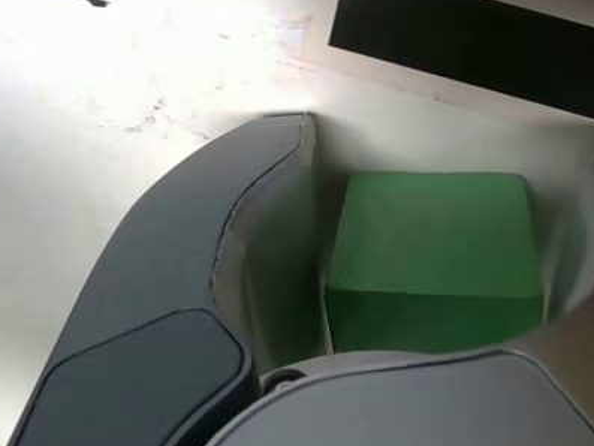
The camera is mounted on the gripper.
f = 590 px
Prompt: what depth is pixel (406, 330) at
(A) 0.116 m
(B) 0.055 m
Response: (A) 0.116 m

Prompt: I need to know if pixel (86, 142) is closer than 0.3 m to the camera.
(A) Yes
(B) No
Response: (A) Yes

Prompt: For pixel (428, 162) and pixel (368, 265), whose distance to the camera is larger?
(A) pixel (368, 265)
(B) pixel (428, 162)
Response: (B) pixel (428, 162)

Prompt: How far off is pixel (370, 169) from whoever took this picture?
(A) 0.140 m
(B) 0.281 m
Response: (A) 0.140 m

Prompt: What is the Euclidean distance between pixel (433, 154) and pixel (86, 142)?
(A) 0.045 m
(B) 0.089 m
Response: (B) 0.089 m

